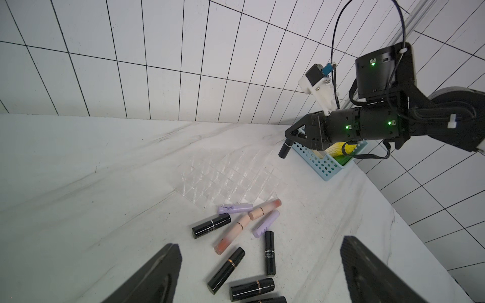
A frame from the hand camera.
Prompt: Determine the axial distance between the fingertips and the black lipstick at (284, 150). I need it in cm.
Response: 25.9

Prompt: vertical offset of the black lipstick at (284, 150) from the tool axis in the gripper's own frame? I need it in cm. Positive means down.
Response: 7.0

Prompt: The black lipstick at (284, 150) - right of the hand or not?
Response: yes

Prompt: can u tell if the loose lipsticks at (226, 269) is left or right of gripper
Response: left

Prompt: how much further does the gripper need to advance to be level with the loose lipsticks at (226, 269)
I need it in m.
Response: 0.115

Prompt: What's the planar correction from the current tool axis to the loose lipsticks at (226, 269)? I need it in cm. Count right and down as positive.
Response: (-4.3, 21.5)

